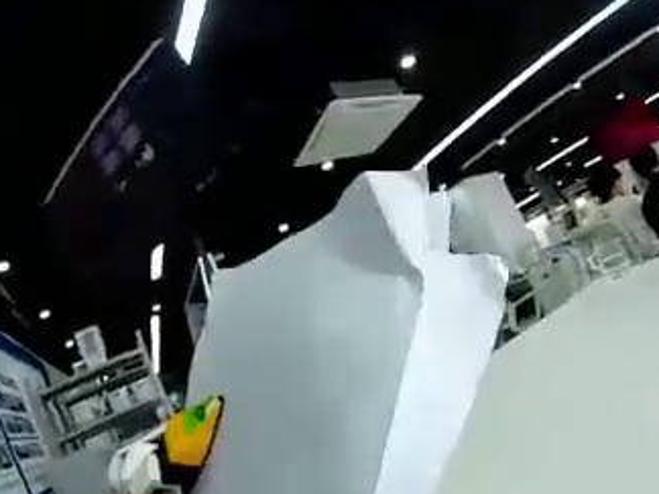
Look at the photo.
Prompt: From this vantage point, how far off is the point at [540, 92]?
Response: 452 centimetres

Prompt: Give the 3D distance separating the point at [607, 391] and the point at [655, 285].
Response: 40 centimetres

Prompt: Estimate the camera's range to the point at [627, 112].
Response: 241 centimetres

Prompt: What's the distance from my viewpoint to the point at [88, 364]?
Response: 419 centimetres

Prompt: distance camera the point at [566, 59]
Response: 394 centimetres

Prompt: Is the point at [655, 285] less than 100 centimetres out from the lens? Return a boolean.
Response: true

